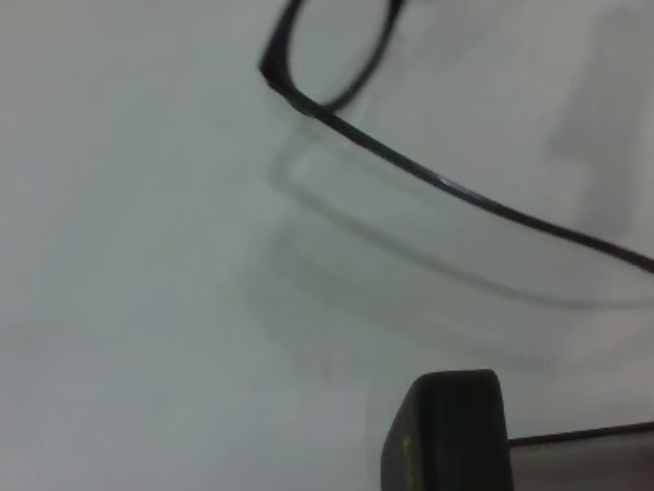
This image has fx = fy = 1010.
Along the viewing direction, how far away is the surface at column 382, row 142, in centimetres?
35.0 centimetres.

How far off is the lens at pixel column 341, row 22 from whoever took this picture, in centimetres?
38.2 centimetres.

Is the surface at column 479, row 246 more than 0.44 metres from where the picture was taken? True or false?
False.

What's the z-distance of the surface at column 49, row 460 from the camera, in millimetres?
335 millimetres.

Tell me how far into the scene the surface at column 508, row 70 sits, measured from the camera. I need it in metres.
0.347 metres.

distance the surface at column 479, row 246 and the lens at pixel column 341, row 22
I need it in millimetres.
111 millimetres.

